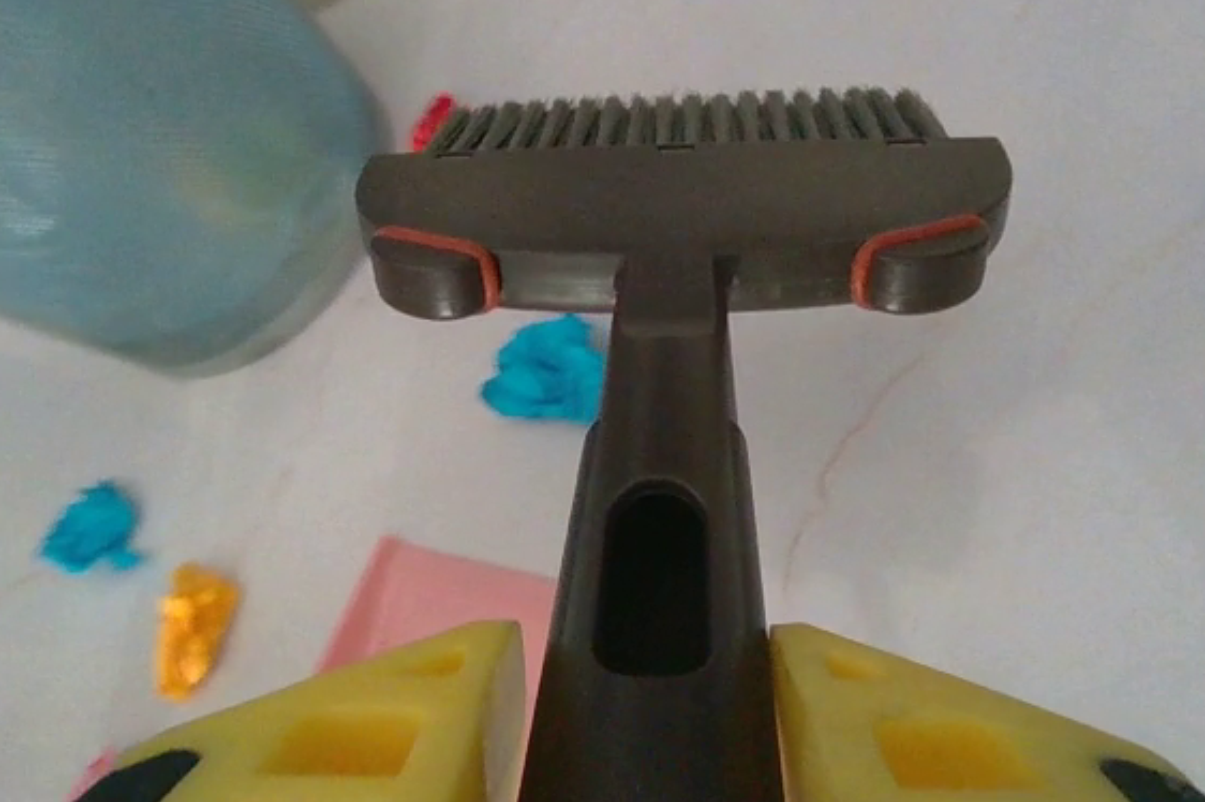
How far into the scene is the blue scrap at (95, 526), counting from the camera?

It's 42.7 cm away.

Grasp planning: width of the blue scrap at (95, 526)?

4.0 cm or so.

